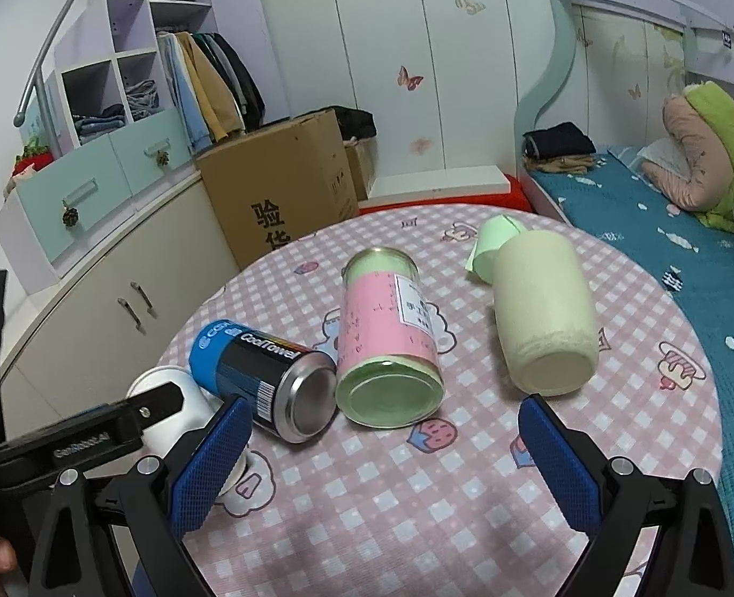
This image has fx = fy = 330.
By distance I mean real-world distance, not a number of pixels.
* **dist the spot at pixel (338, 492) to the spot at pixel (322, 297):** 21 cm
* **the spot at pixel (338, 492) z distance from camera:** 19 cm
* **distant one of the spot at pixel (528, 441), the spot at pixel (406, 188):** the spot at pixel (406, 188)
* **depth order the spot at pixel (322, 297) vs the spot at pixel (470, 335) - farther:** the spot at pixel (322, 297)
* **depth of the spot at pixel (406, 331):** 20 cm
